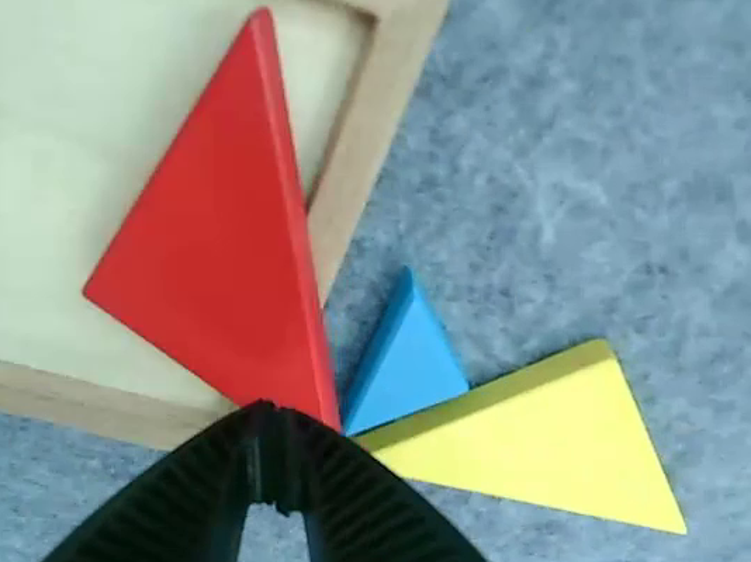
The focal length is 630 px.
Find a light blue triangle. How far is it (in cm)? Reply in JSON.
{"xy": [408, 373], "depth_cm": 14.2}
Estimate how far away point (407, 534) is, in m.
0.089
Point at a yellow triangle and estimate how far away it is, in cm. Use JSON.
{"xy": [551, 434], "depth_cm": 15.1}
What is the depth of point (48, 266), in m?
0.138
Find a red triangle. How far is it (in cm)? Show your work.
Pixel: (206, 270)
Edge pixels: (107, 250), (306, 217)
Size in pixels = sqrt((306 - 107)**2 + (250 - 217)**2) = 202 px
True size ~ 4.0 cm
Distance from the camera = focal length * true size / size in pixels = 630 * 4.0 / 202 = 12.5 cm
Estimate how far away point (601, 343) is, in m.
0.145
